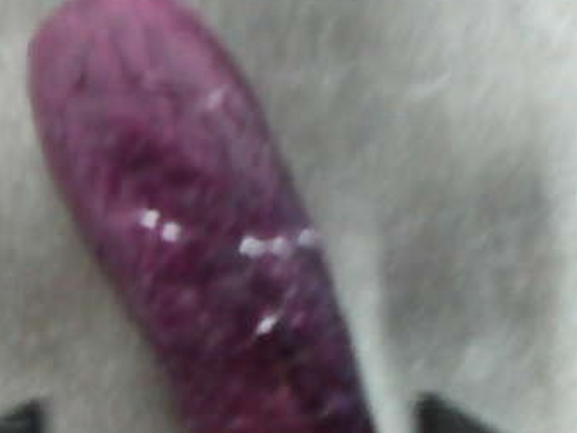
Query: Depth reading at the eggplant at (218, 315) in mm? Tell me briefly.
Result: The depth of the eggplant at (218, 315) is 129 mm.
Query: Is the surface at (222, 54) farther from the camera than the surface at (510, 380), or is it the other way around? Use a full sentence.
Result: In this photo, of the surface at (222, 54) and the surface at (510, 380), the more distant one is the surface at (510, 380).
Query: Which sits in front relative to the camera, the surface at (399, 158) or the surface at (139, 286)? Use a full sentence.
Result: From the camera's viewpoint, the closer of the surface at (399, 158) and the surface at (139, 286) is the surface at (139, 286).
